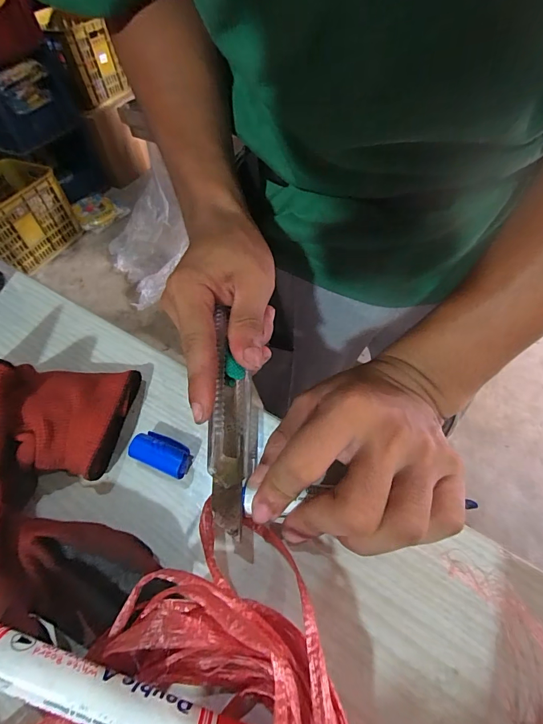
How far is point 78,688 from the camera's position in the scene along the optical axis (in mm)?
138

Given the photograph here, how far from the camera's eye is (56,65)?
1.78m

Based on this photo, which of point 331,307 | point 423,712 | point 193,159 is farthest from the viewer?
point 331,307

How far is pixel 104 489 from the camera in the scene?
22.6 cm

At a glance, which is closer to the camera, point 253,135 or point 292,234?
point 253,135

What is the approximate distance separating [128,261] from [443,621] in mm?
1953

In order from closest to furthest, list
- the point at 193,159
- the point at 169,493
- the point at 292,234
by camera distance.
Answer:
the point at 169,493 < the point at 193,159 < the point at 292,234

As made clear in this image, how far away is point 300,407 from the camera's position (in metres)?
0.22

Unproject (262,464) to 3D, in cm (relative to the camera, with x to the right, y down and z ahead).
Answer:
(-0.5, 5.6, 20.5)

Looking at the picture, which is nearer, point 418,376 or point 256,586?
point 256,586

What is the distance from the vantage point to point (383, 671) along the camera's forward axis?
0.16 meters

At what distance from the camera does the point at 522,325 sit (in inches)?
8.19

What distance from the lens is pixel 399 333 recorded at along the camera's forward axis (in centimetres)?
42.8

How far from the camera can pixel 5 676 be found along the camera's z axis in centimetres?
13.5

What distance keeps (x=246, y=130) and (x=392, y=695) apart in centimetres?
38.3

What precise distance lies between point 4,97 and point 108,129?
0.58m

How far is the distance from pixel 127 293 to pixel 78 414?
1.64 m

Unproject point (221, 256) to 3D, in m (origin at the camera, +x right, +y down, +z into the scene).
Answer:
(-0.033, -0.069, 0.243)

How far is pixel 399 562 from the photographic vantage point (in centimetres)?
18.8

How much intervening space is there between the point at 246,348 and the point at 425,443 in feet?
0.38

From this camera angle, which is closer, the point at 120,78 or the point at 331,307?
the point at 331,307

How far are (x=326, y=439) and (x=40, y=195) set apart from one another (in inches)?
81.85

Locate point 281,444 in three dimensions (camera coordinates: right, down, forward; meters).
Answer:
(0.005, 0.045, 0.204)
